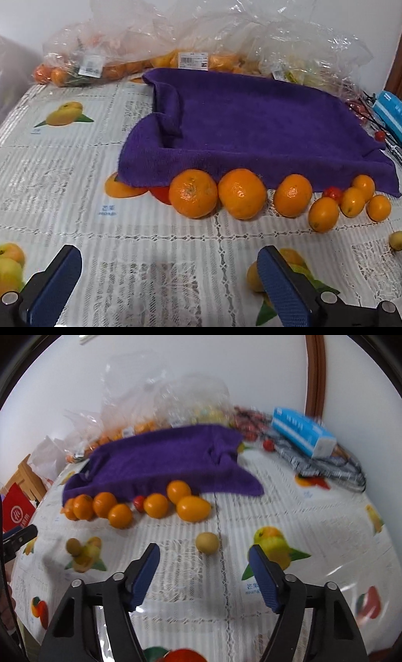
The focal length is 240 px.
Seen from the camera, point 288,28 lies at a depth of 13.5 inches.
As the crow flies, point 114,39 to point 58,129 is 6.4 inches.
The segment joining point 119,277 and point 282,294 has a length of 4.9 inches.
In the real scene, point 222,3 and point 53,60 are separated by 11.1 inches, point to point.
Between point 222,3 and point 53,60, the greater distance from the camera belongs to point 53,60.
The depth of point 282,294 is 3.2 inches.
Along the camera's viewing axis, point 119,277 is 6.1 inches out.
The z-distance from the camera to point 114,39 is 12.5 inches.
